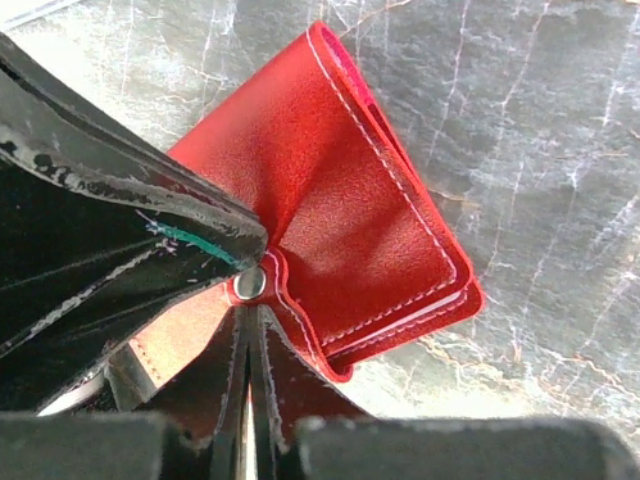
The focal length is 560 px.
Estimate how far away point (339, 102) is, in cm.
12.9
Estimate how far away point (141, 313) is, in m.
0.125
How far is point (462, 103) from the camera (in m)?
0.129
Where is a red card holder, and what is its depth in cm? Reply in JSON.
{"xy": [296, 149], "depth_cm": 13.6}
